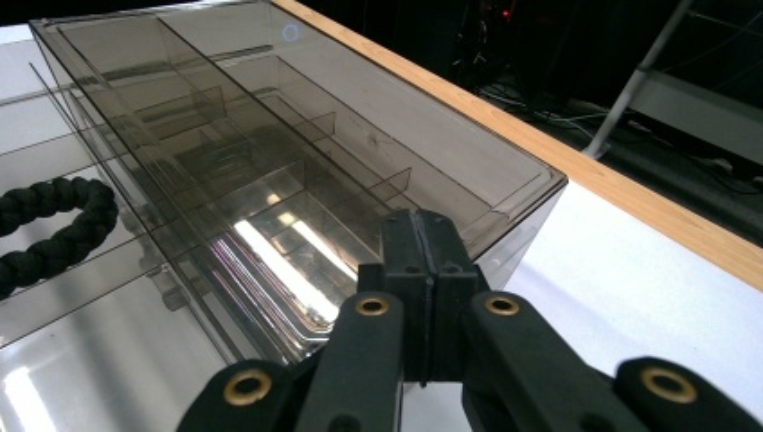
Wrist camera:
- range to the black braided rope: 128 mm
